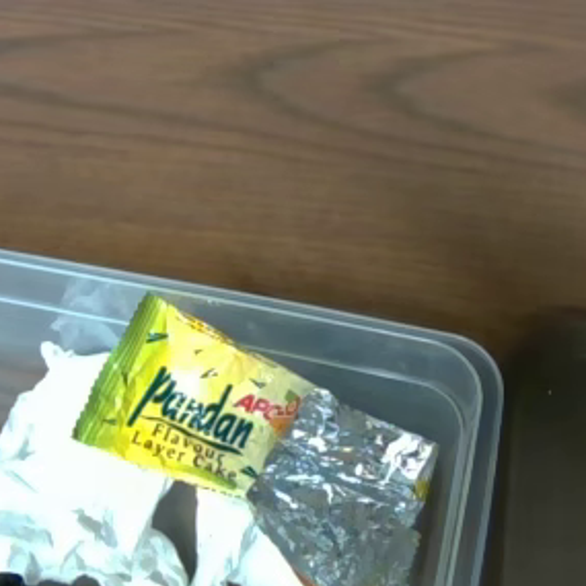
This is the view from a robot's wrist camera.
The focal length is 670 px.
Operator: Does a 0.035 metres opening suffice to grasp the snack packet near <186, 401> across its width? Return JSON.
Robot: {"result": false}
